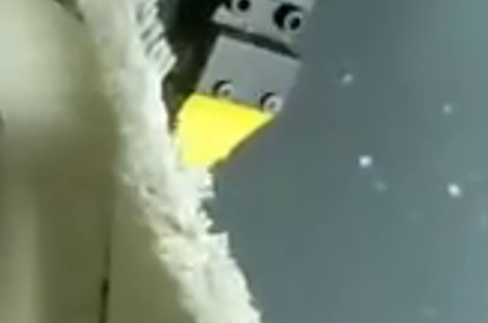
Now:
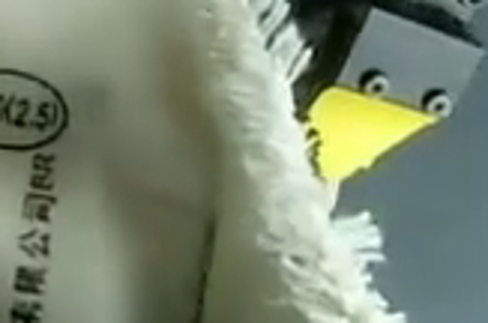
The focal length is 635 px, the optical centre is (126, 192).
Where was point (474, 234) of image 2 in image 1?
[320, 216]
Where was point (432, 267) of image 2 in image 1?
[287, 242]
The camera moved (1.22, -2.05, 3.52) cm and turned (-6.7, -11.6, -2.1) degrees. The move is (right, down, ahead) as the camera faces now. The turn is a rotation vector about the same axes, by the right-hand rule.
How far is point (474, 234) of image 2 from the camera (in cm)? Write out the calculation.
Match in image 1: (320, 216)
Lens distortion: too large to triangulate
Depth ≈ 13.3 cm
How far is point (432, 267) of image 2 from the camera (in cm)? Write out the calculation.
Match in image 1: (287, 242)
Lens distortion: too large to triangulate
Depth ≈ 13.1 cm
